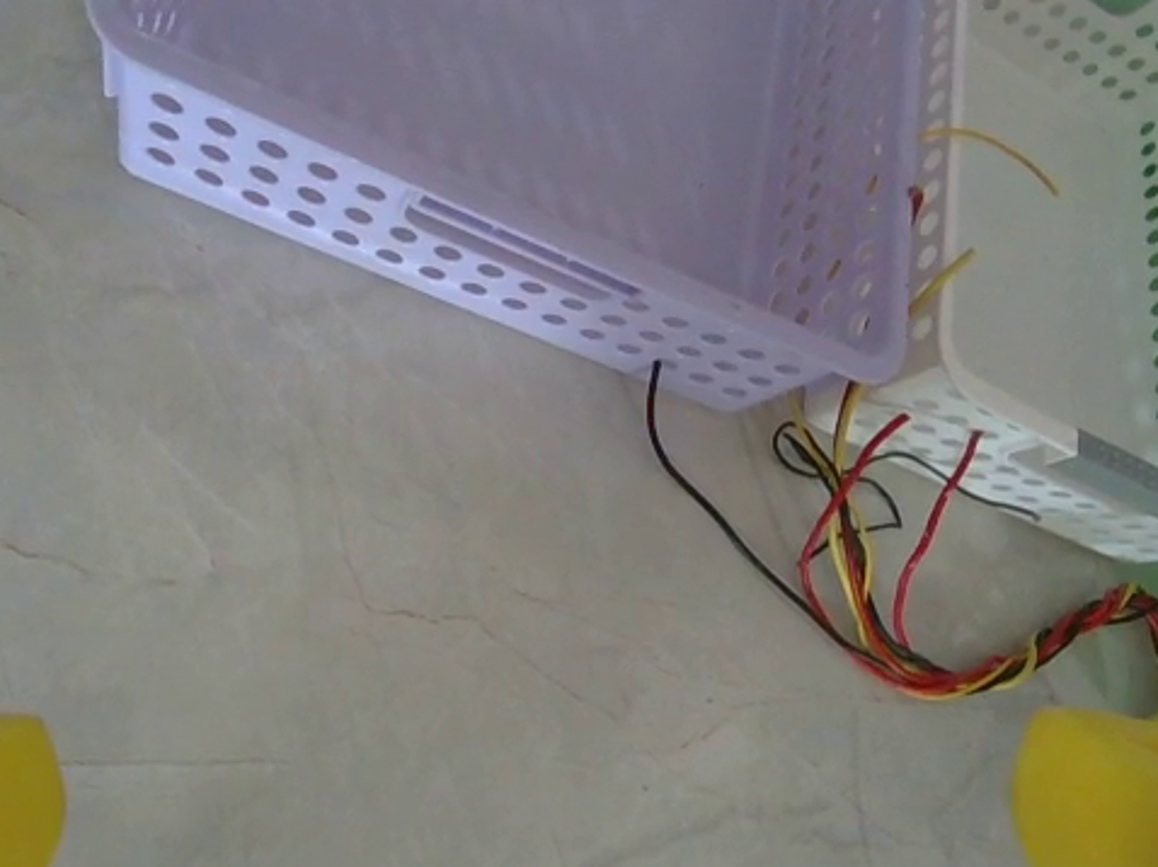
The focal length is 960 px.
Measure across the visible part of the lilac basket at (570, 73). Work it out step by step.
True size ~ 26.6 cm
Edge pixels: (119, 113), (914, 113)
Size in pixels = 914 - 119 = 795 px
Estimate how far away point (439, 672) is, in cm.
29.6
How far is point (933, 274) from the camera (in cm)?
32.9
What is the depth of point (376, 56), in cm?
35.0
